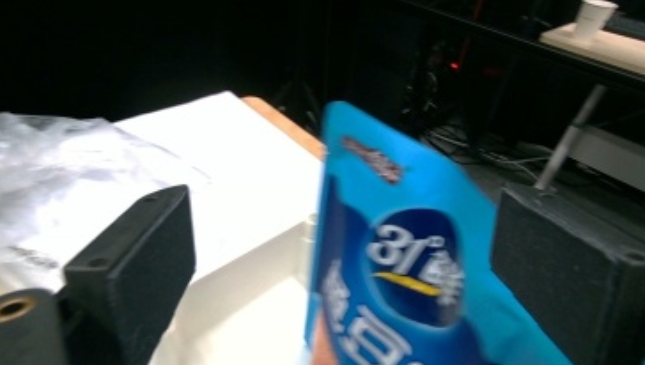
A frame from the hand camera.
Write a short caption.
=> Blue packet between a gripper's jaws
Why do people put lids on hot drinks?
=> Lids help keep the drink warm and stop it from spilling.
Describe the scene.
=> A blue packet with printed writing is held up between two dark gripper jaws, above a white box or tray. Crumpled clear plastic lies on the left. The background is dark, with cables on the floor and a pale cup on a surface at the upper right.
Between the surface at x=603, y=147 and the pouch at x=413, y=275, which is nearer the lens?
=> pouch at x=413, y=275
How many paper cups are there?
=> Just one
